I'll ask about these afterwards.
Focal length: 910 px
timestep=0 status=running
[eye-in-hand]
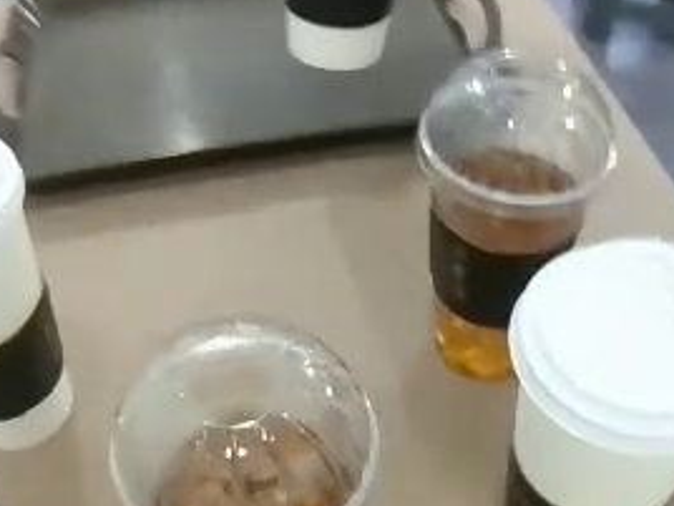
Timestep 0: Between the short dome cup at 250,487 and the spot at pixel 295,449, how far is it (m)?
0.019 m

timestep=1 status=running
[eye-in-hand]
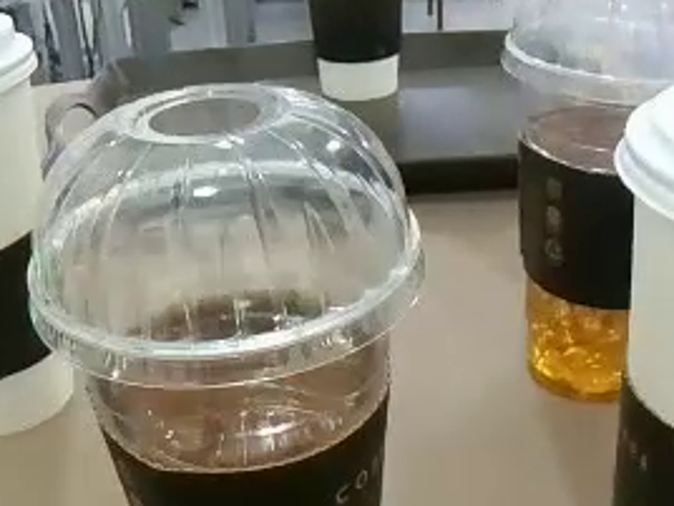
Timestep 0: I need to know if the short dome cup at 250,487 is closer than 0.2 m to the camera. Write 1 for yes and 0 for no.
0

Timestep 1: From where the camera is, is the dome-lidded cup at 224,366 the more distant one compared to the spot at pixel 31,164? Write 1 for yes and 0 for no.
0

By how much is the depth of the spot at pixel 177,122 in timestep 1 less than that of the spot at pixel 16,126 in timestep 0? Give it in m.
0.461 m

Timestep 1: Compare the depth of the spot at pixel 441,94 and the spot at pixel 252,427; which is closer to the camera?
the spot at pixel 252,427

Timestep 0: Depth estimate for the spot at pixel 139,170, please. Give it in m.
0.612 m

